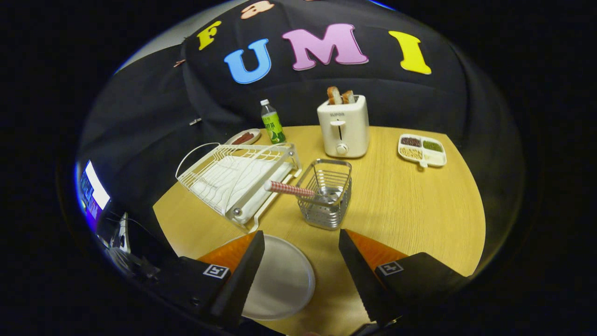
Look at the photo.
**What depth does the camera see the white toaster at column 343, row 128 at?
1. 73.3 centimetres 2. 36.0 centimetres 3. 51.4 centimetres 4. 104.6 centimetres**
2. 36.0 centimetres

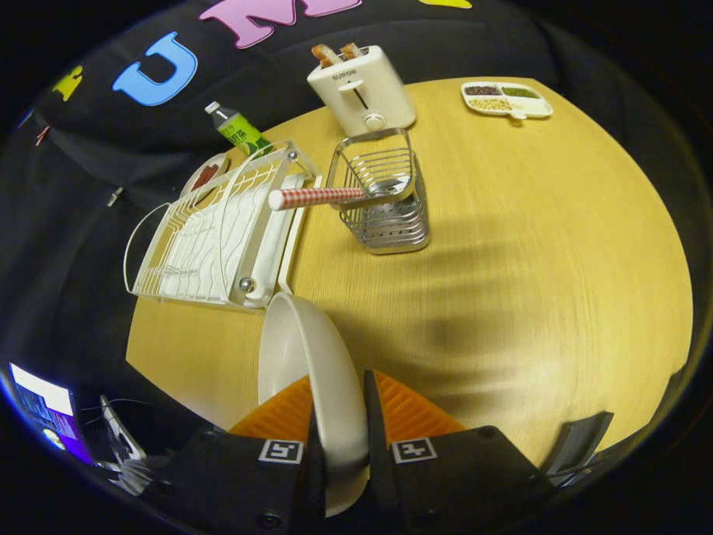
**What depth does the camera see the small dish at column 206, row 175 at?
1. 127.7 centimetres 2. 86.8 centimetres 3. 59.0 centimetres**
3. 59.0 centimetres

